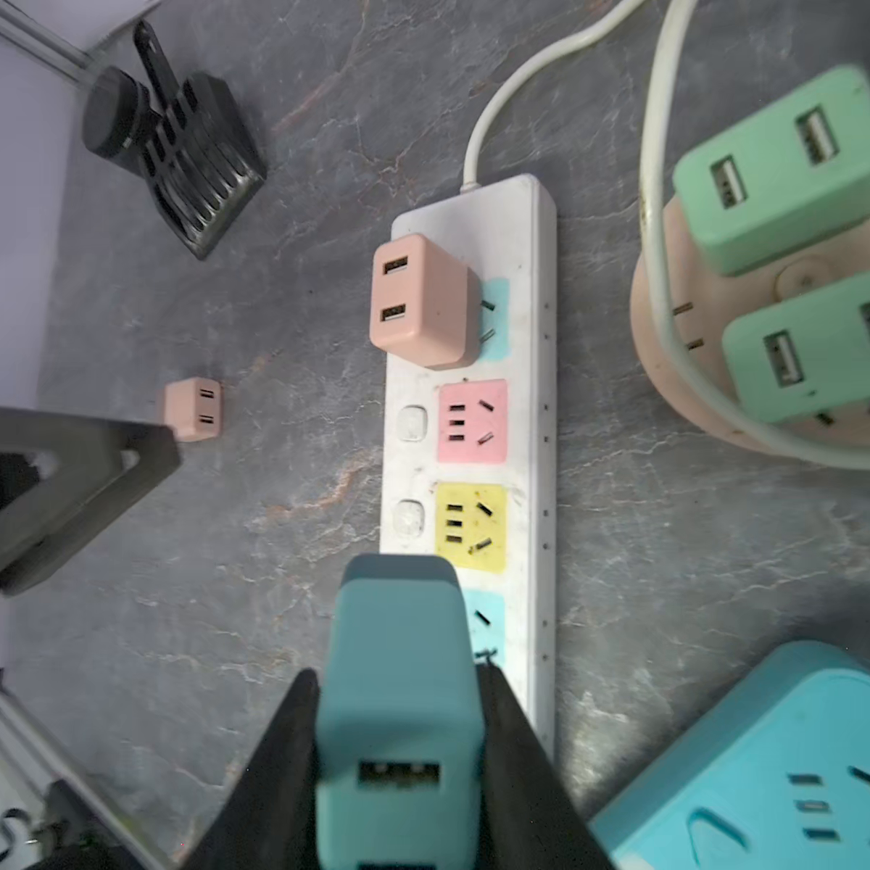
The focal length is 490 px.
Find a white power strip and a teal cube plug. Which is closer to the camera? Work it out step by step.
White power strip: at (496, 225), depth ≈ 22.1 cm
Teal cube plug: at (781, 183), depth ≈ 12.1 cm
Compare the depths: 12.1 < 22.1
Closer to the camera: teal cube plug
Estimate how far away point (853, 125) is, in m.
0.11
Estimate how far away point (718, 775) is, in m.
0.15
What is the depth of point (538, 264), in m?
0.21
